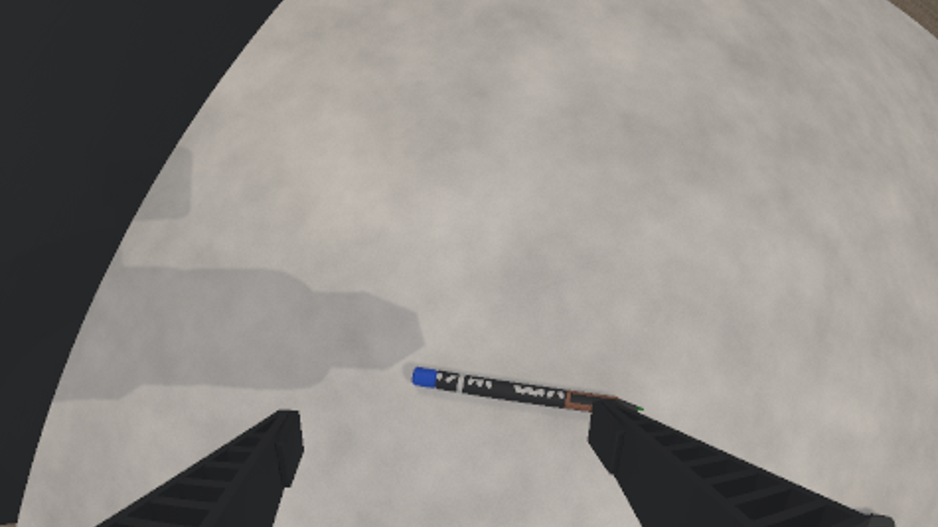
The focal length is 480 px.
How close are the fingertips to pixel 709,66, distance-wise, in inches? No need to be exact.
11 inches
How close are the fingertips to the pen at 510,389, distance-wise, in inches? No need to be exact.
3 inches
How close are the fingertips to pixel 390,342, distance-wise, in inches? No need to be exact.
4 inches
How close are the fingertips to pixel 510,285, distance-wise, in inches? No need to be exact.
5 inches
